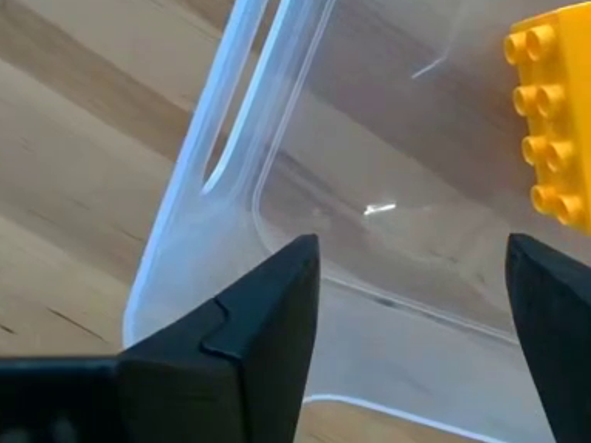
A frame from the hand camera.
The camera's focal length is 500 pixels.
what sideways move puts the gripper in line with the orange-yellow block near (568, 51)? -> That's 4.2 centimetres to the right.
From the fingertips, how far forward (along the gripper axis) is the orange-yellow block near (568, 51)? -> 3.8 centimetres forward.
